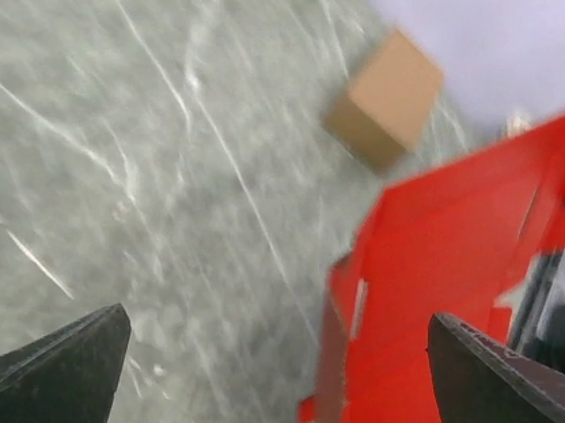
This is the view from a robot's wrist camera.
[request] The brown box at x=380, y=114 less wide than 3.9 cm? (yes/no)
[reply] No
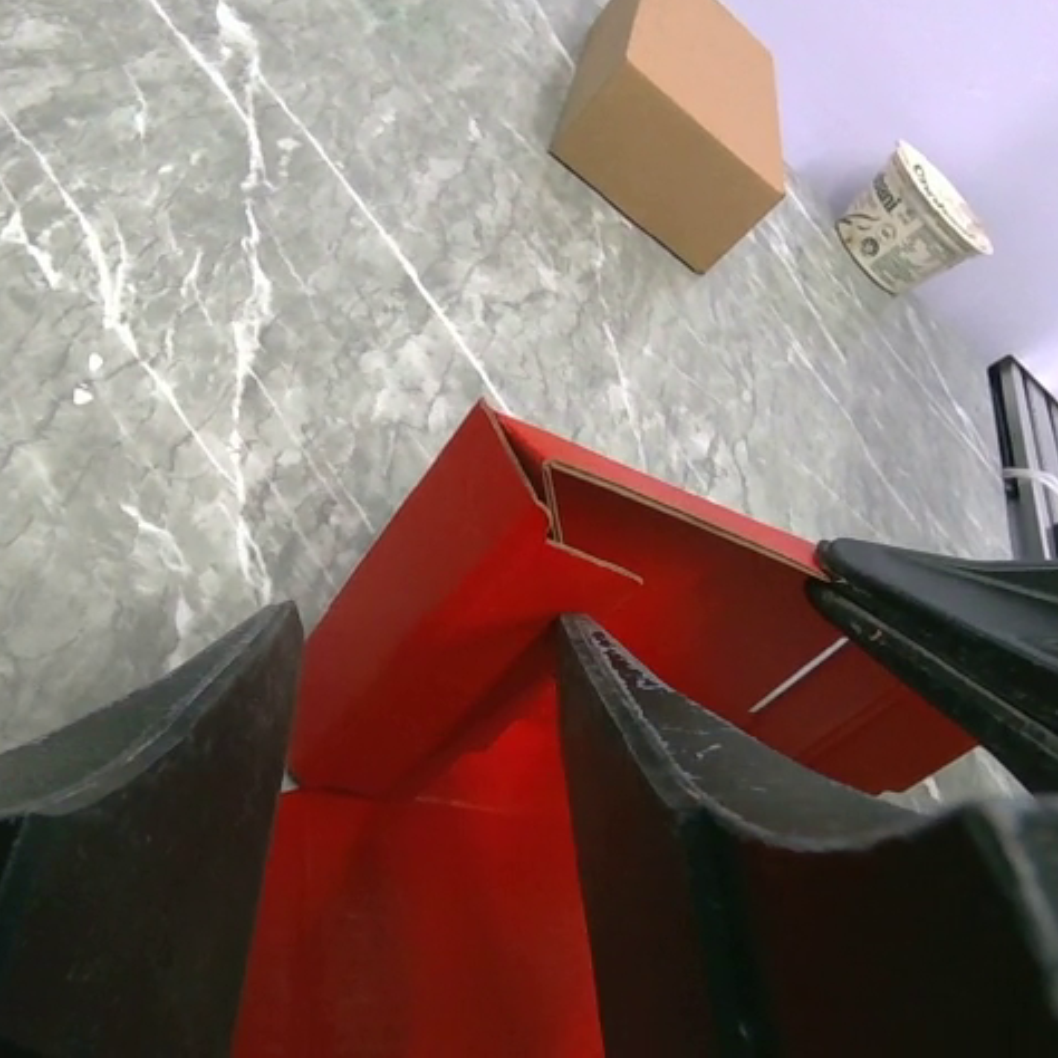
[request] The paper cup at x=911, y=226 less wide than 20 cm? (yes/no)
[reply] Yes
